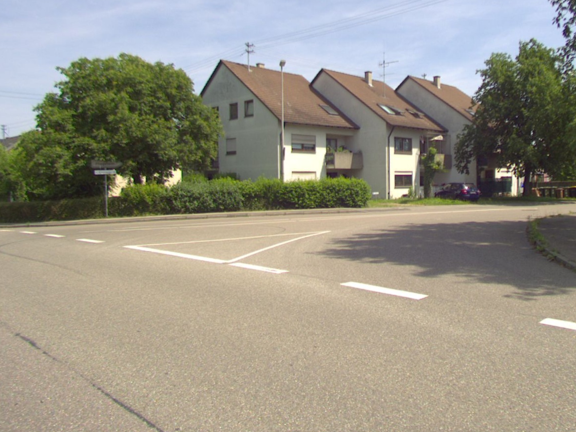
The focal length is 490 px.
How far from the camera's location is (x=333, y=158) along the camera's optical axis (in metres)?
37.8

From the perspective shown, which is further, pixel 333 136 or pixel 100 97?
pixel 333 136

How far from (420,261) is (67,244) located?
10.4m

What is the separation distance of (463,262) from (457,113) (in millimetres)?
35629

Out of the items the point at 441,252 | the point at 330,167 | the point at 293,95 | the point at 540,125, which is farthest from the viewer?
the point at 293,95

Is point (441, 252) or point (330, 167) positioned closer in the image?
point (441, 252)

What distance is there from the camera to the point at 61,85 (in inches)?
1141

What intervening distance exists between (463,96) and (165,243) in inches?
1688

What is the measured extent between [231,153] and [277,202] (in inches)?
512

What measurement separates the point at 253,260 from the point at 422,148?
35.8m

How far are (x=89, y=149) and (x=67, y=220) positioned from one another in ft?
17.5

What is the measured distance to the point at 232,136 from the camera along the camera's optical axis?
1573 inches

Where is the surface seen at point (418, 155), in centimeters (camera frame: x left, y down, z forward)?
(-1119, -497, 4080)

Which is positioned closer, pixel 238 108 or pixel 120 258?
pixel 120 258

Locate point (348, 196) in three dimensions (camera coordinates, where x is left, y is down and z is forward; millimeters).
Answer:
(-3612, -1090, 28886)

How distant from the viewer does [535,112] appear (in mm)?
33016

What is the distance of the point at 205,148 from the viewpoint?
2989 centimetres

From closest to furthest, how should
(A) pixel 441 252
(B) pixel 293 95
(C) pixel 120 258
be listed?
(A) pixel 441 252 < (C) pixel 120 258 < (B) pixel 293 95

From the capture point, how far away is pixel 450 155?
42.3 meters

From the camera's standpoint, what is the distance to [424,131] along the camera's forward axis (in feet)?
130

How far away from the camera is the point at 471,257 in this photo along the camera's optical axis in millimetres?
9554

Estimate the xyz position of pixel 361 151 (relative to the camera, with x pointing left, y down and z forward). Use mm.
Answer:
(-6073, -5165, 39892)

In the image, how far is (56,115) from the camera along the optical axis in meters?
28.2
